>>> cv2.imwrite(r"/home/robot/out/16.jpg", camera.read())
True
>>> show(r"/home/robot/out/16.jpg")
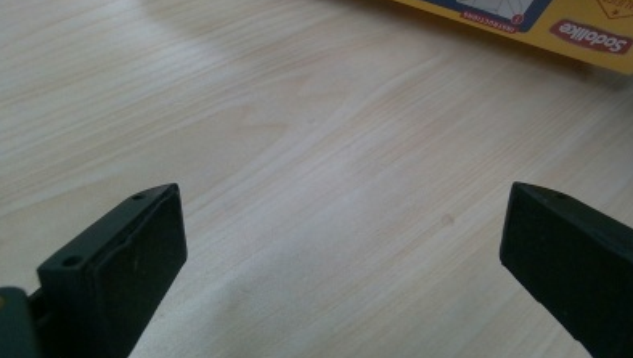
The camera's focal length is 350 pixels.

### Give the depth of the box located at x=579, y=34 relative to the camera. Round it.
0.20m

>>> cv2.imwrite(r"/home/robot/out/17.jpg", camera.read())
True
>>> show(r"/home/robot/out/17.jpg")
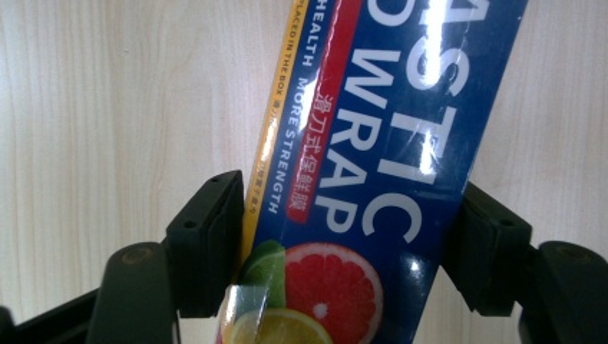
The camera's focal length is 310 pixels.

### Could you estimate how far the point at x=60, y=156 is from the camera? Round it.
0.19m

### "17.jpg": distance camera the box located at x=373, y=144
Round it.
0.06m

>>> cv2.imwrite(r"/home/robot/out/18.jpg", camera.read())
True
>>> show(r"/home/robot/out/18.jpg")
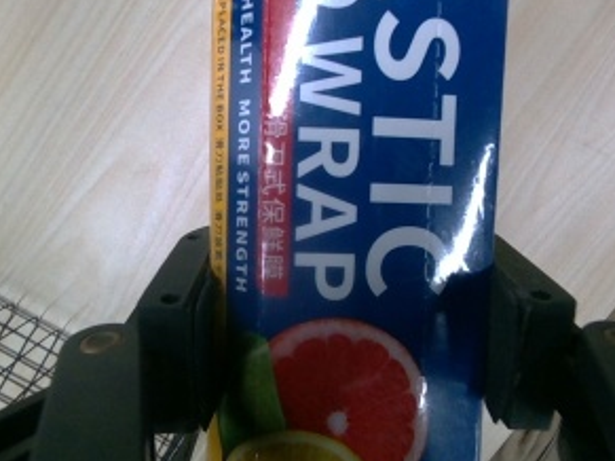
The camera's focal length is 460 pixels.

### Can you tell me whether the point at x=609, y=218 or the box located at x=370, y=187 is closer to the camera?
the box located at x=370, y=187

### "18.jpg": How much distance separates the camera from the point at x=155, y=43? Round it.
0.22m

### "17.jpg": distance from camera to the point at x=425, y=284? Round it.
0.07m

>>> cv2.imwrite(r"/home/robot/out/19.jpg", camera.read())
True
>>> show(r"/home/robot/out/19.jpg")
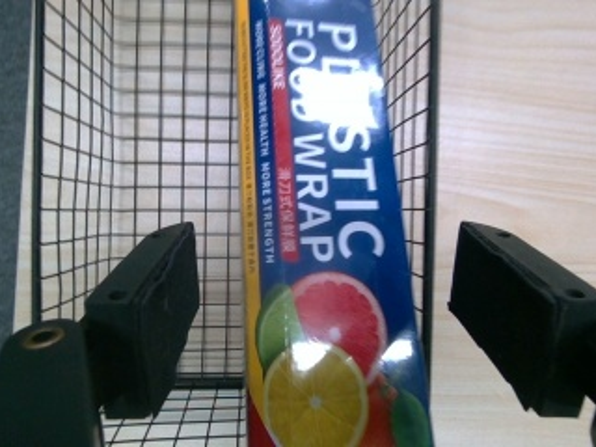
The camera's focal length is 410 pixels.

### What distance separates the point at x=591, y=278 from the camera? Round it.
0.25m

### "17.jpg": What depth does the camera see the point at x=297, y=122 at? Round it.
0.06m

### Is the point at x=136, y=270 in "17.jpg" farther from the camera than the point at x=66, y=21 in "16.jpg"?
nope

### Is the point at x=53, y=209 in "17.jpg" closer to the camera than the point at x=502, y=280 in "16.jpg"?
nope

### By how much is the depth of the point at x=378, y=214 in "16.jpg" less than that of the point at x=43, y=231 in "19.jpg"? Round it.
0.04m

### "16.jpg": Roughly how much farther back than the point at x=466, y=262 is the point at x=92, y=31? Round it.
0.03m

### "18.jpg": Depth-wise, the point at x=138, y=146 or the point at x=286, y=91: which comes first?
the point at x=286, y=91

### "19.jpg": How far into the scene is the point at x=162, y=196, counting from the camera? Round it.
0.22m

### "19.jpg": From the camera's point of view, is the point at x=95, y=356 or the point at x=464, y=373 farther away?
the point at x=464, y=373

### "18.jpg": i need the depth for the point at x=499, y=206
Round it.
0.24m

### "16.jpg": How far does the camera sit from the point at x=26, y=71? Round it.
0.18m

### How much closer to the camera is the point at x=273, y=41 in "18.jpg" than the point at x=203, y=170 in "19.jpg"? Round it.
0.14m

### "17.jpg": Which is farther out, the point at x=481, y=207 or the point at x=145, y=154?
the point at x=145, y=154

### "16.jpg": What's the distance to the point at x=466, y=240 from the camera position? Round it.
0.17m

